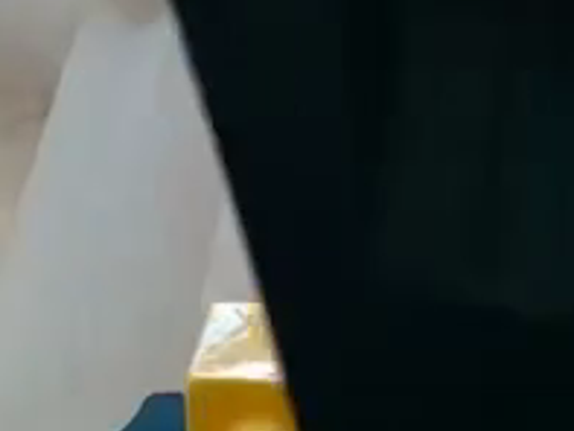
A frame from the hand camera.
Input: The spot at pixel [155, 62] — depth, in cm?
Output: 50.4 centimetres.
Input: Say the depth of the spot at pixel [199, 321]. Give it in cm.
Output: 45.0 centimetres.
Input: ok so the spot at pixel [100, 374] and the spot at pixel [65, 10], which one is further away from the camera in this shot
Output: The spot at pixel [65, 10].
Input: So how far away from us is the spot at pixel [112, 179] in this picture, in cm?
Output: 45.9 centimetres.
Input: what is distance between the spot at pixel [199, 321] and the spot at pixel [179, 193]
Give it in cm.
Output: 6.8 centimetres.
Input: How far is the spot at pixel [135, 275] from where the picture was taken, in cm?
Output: 44.2 centimetres.
